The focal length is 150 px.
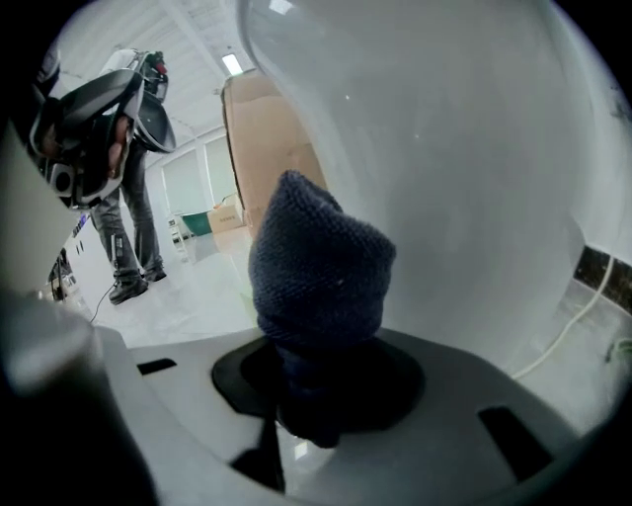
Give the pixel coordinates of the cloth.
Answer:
[320,257]

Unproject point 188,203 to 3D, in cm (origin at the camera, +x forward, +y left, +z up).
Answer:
(316.1, 355.2, 124.9)

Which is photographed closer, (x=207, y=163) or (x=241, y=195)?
(x=241, y=195)

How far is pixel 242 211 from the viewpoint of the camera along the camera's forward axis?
242.2 centimetres

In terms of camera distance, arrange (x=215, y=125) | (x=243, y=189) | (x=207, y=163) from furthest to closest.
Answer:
(x=207, y=163)
(x=215, y=125)
(x=243, y=189)

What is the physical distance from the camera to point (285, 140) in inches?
13.51

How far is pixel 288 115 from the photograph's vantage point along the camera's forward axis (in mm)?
319

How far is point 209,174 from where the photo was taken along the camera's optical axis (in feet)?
10.461

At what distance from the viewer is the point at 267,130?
12.97 inches

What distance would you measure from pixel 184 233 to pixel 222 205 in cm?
201.3

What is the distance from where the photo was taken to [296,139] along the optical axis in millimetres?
344

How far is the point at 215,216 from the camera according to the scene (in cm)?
246.3

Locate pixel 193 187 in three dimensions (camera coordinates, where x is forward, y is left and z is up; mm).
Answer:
(3113, 3390, 1660)

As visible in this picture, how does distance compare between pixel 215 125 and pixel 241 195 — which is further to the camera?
pixel 215 125

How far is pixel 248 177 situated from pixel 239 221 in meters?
2.505

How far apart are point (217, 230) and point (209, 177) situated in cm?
189.6

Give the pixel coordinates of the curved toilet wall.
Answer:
(473, 167)

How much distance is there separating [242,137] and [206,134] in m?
4.618

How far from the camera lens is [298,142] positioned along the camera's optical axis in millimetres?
347
